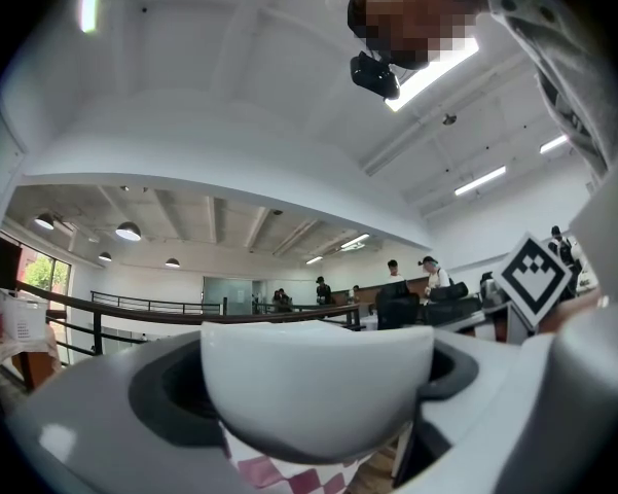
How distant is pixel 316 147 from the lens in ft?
7.49

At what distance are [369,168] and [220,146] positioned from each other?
8.656ft

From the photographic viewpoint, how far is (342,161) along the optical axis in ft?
8.41

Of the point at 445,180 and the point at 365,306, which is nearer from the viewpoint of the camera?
the point at 365,306

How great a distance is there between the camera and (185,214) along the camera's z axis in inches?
157.50

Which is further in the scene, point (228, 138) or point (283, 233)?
point (283, 233)

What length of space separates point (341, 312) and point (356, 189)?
193.8 cm

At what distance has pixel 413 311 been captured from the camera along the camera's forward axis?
4.041ft

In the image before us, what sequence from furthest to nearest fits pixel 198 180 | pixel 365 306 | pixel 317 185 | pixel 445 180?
pixel 445 180 → pixel 365 306 → pixel 317 185 → pixel 198 180

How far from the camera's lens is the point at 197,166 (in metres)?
1.26

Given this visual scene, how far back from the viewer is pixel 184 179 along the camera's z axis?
3.822ft

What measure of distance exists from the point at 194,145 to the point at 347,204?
6.780 ft

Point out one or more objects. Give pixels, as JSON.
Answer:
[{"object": "bowl", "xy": [318, 386]}]

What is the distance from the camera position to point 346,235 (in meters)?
5.41

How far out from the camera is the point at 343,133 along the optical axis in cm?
226.4

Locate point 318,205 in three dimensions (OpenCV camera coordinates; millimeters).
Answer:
(115, -524, 1912)

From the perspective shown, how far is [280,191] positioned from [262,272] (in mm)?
4934

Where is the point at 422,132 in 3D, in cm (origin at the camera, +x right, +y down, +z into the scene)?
(190.2, -196.3, 194.0)
